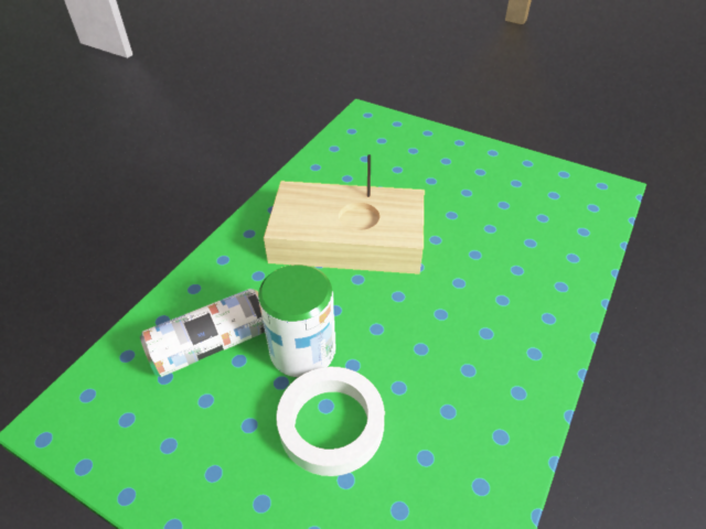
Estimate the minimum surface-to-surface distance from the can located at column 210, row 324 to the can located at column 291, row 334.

Approximately 0.4 cm.

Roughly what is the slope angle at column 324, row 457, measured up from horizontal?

Approximately 0°.

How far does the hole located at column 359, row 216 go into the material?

Approximately 1.0 cm.

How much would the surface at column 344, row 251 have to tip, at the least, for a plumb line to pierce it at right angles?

Approximately 90°.

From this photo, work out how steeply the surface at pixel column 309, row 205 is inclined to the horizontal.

Approximately 0°.

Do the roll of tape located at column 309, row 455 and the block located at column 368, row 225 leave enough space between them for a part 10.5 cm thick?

Yes.

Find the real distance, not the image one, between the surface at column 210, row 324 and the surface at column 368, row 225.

Approximately 24.4 cm.

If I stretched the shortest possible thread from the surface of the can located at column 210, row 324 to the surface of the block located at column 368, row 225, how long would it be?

Approximately 7.6 cm.

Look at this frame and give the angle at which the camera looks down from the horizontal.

Approximately 47°.

